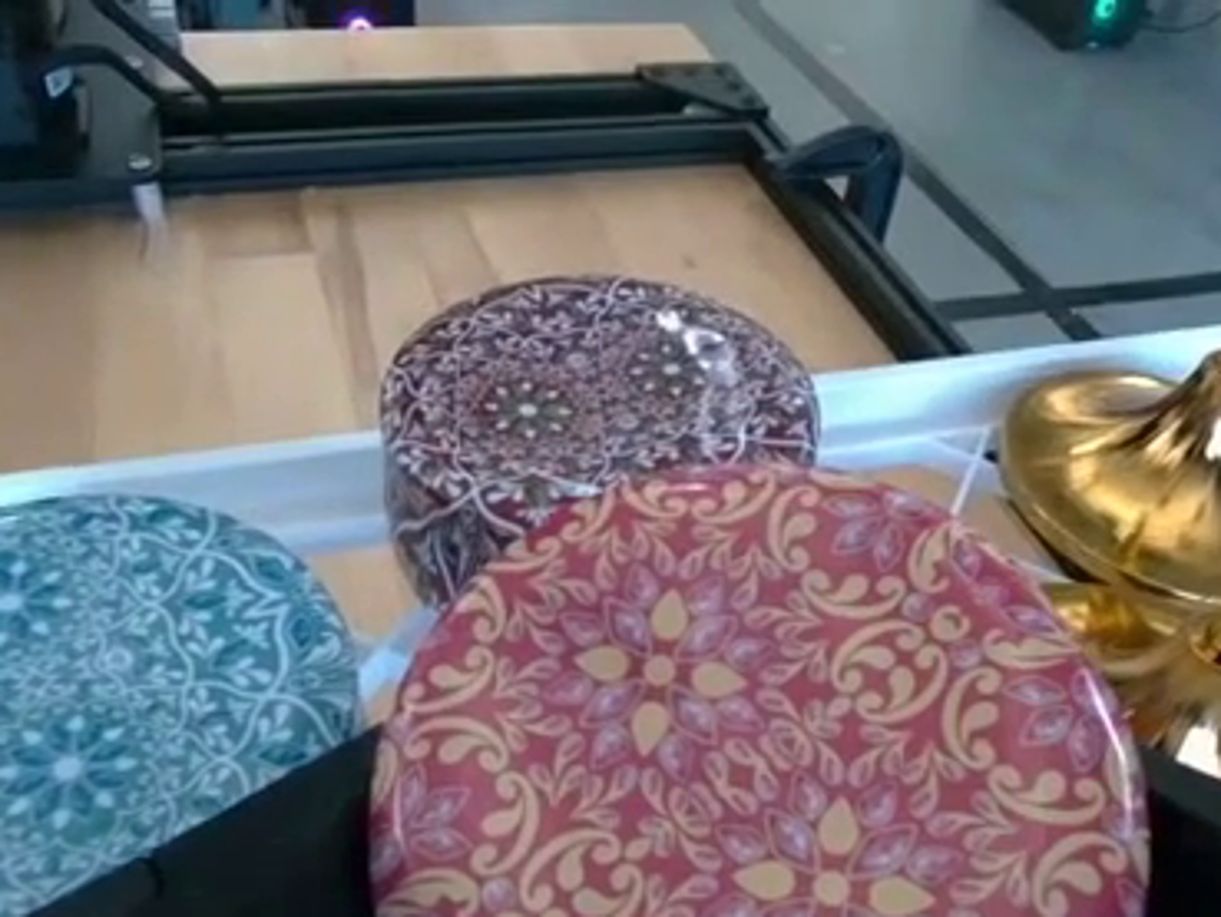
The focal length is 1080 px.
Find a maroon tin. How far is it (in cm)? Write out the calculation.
Location: (587, 379)
Edge pixels: (385, 478), (764, 331)
Size in pixels = √((764 − 385)² + (478 − 331)²) = 407 px
True size ≈ 6.0 cm
Distance from the camera = focal length × true size ÷ size in pixels = 1080 × 6.0 ÷ 407 = 15.9 cm
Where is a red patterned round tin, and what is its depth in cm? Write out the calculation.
Location: (752, 812)
Edge pixels: (375, 827), (1146, 827)
Size in pixels = 1146 − 375 = 771 px
True size ≈ 5.9 cm
Distance from the camera = focal length × true size ÷ size in pixels = 1080 × 5.9 ÷ 771 = 8.3 cm
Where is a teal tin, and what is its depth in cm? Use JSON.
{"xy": [14, 716], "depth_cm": 10.3}
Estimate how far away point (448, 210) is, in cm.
52.8
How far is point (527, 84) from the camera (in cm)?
59.3
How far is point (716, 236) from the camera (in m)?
0.541
